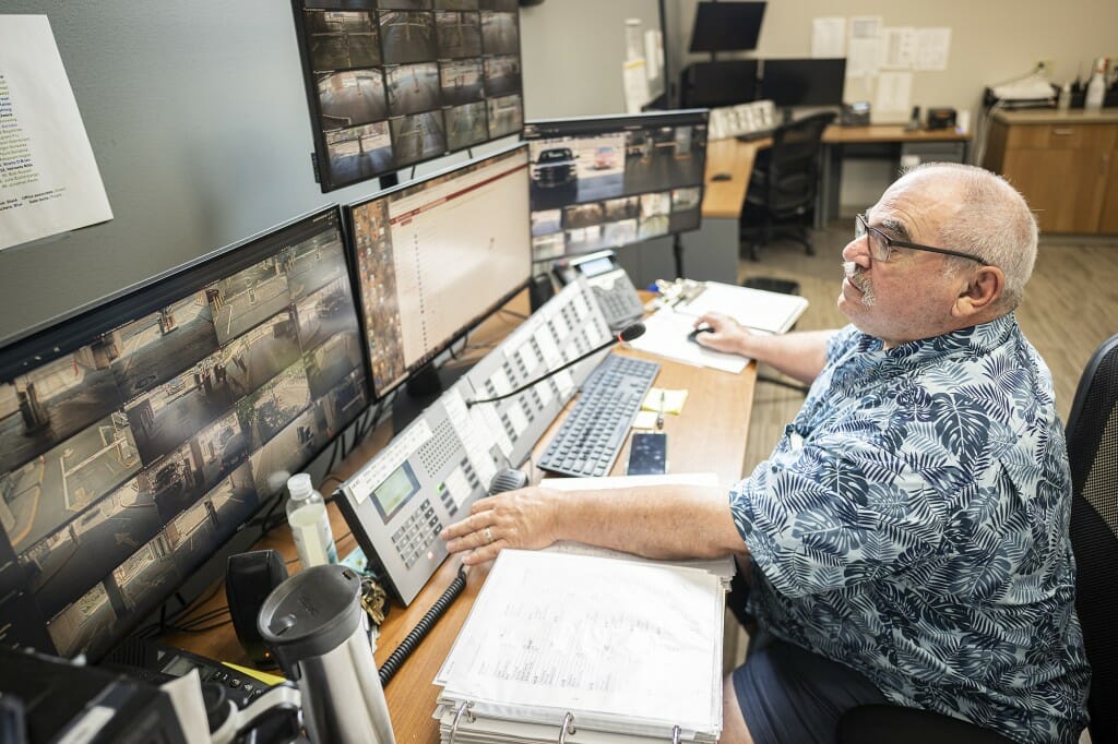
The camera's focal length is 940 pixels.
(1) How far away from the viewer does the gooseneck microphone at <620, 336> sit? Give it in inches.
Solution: 50.8 inches
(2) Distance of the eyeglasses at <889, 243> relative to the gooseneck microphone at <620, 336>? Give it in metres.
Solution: 0.389 metres
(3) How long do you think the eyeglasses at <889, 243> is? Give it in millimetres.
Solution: 155 millimetres
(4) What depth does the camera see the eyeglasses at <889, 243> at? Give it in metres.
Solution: 1.040 metres
